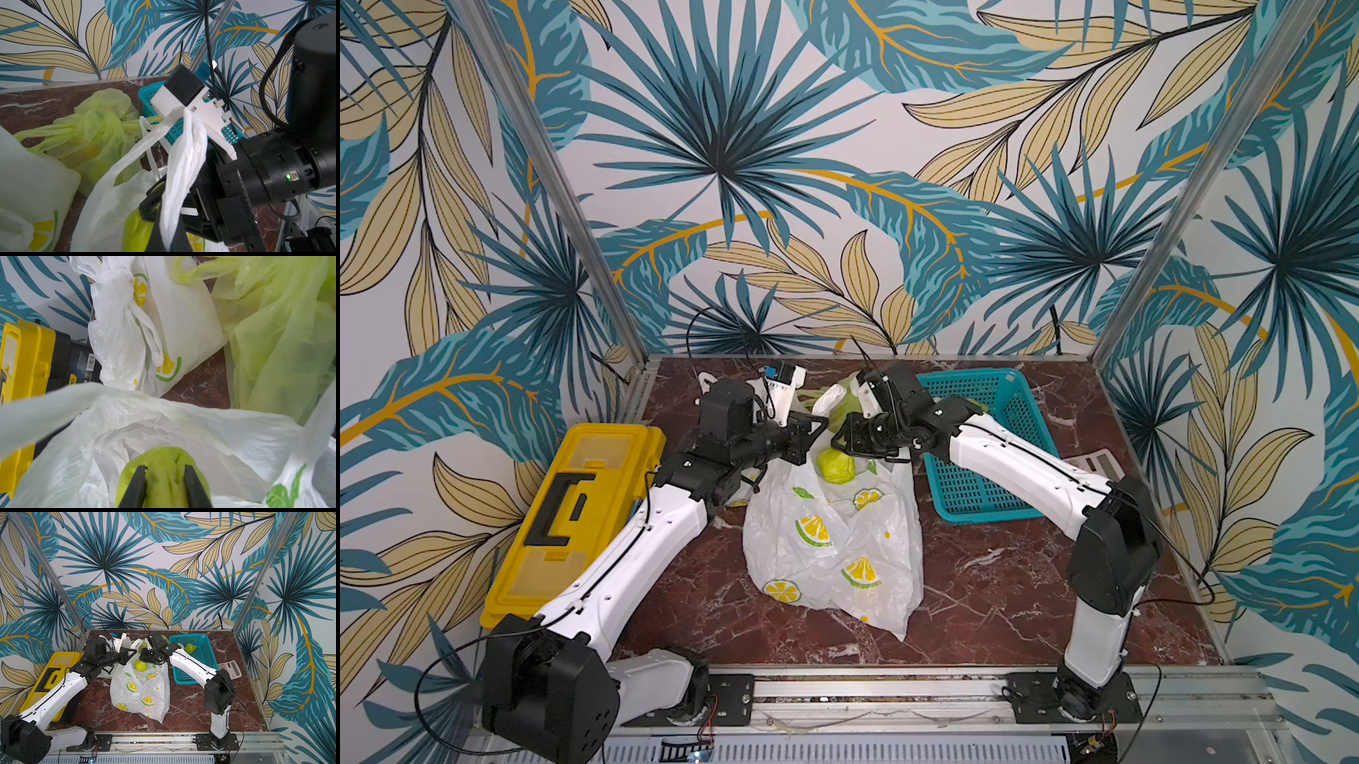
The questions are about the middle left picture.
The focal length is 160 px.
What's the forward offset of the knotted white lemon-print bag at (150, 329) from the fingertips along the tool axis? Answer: ~7.1 in.
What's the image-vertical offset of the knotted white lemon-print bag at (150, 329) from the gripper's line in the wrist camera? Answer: 1.9 in up.
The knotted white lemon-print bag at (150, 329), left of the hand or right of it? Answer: Left.
